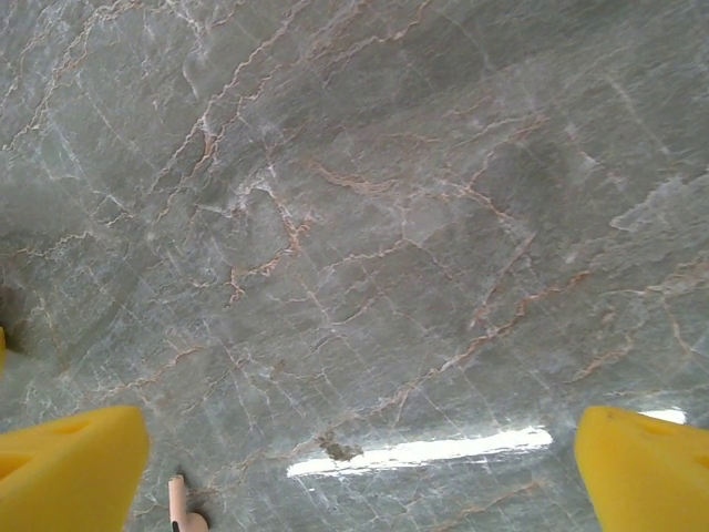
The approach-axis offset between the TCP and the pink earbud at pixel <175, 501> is 54 mm.
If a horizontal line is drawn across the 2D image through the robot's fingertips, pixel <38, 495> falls below it.
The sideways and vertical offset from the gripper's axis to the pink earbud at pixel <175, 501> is 80 mm to the left and 103 mm down.
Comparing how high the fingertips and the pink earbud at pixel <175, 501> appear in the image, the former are higher.
